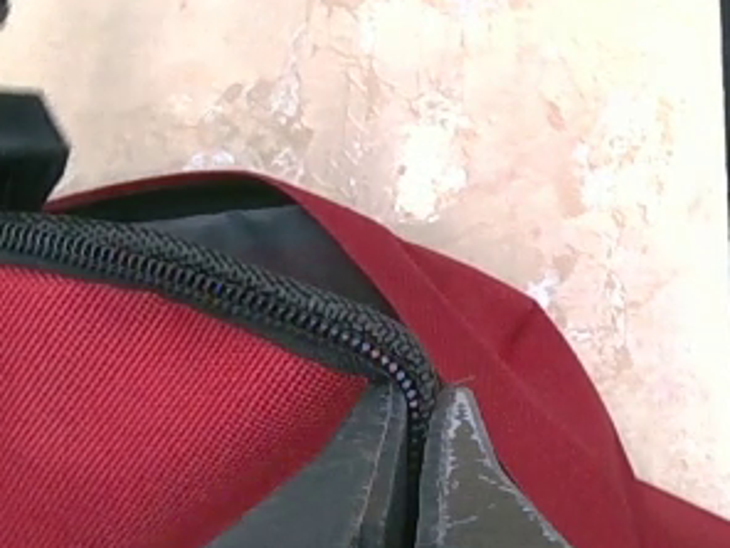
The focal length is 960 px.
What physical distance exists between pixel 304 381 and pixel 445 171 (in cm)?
24.6

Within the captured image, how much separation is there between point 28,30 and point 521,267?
0.829 ft

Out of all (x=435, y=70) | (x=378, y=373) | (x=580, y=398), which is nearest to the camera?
(x=378, y=373)

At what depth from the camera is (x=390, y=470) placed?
0.108m

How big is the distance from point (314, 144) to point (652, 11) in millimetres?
152

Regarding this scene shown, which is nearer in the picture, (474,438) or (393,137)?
(474,438)

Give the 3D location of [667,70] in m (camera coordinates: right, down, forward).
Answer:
(0.124, -0.083, 0.381)

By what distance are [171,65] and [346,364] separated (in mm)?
312

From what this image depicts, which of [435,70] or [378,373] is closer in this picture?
[378,373]

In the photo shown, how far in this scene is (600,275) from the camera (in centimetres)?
36.1

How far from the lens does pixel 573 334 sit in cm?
35.6

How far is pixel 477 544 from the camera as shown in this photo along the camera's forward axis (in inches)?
3.40

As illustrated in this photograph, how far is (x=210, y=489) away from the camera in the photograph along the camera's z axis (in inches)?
6.22

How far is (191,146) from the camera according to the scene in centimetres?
41.5

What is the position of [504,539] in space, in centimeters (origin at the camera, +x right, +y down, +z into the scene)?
(1.3, 2.4, 8.8)

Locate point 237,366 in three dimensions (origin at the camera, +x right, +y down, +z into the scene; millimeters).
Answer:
(-20, 15, 157)

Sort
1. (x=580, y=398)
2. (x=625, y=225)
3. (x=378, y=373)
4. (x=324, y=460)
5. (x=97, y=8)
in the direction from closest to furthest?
1. (x=324, y=460)
2. (x=378, y=373)
3. (x=580, y=398)
4. (x=625, y=225)
5. (x=97, y=8)

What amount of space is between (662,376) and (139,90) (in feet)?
0.828

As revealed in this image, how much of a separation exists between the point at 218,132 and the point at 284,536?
0.341 meters

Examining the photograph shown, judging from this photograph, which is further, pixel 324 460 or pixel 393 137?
pixel 393 137

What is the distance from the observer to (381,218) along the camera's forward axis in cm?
38.7

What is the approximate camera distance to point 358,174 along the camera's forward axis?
39.5 centimetres

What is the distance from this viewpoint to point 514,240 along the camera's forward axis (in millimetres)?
373
